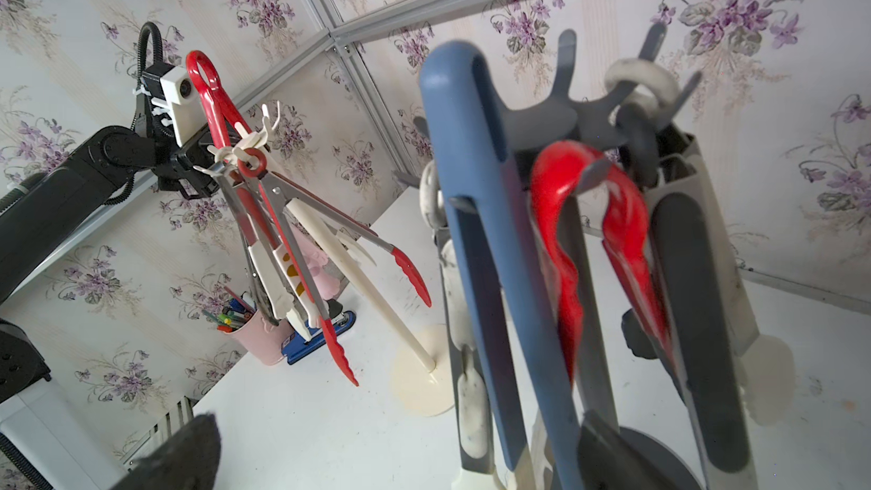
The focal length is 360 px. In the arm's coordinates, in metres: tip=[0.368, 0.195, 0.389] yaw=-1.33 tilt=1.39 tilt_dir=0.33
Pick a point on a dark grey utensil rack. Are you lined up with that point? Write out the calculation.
Dark grey utensil rack: at (566, 110)
Where the gripper would land if it went straight down: below the picture
Offset right in the picture ≈ 0.076 m
Offset up in the picture ≈ 0.077 m
Picture right, in the arm's axes = (cos(yaw), sin(yaw)) = (cos(-1.33), sin(-1.33)) = (0.238, -0.971)
Picture up, in the arm's axes = (-sin(yaw), cos(yaw)) = (0.971, 0.238)
Move = offset right * picture right + offset up * picture up = 0.076 * (0.238, -0.971) + 0.077 * (0.971, 0.238) = (0.093, -0.055) m
Goal = tip + move = (0.368, 0.195) + (0.093, -0.055) = (0.461, 0.140) m
Length of the move = sqrt(0.093^2 + (-0.055)^2) = 0.108 m
Lined up (within 0.02 m)? 0.108 >= 0.02, so no
